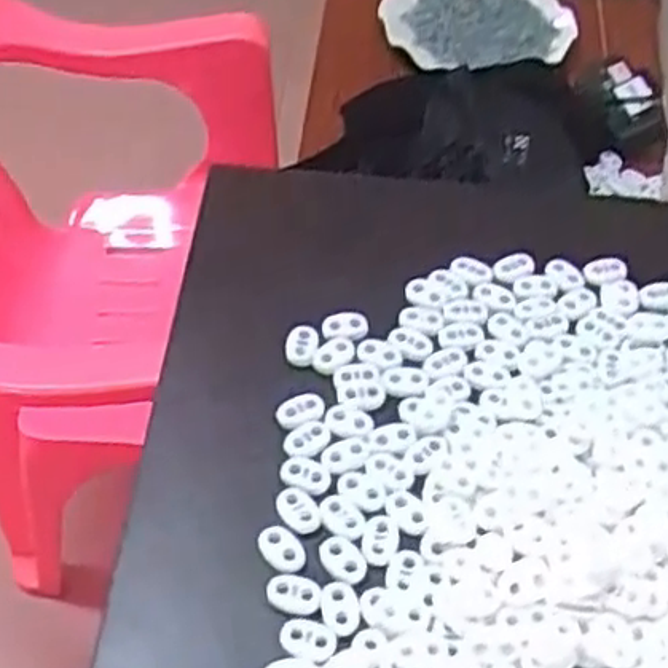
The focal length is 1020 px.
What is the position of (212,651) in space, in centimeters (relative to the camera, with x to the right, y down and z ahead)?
(-4.8, 12.5, 39.8)

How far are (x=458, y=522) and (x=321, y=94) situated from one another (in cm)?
70.6

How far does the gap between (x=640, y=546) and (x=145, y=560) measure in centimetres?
20.5

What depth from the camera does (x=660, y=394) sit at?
1.552 ft

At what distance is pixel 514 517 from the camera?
0.423 meters

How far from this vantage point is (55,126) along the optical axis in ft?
4.015

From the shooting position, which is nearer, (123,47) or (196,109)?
(123,47)

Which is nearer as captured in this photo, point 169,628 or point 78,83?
point 169,628

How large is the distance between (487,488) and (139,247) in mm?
845

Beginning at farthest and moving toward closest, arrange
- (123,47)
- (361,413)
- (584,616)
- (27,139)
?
1. (27,139)
2. (123,47)
3. (361,413)
4. (584,616)

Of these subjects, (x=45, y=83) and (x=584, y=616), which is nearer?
(x=584, y=616)

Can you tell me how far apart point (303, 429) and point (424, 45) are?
667 millimetres

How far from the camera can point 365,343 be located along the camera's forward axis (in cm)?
49.8

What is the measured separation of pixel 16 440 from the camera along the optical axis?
1032 mm

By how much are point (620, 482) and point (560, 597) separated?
2.46 inches

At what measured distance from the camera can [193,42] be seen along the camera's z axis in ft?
3.652

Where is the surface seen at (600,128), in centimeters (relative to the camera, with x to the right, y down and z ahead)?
(23.7, -18.3, 91.9)

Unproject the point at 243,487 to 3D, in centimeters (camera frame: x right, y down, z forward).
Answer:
(-4.0, 6.7, 44.8)

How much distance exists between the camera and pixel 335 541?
428mm

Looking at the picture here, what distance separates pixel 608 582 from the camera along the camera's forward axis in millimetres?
397

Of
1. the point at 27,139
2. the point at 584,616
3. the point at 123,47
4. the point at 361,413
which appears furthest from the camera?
the point at 27,139

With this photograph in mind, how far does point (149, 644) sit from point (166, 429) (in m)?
0.116

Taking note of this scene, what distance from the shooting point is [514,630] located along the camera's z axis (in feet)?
1.297
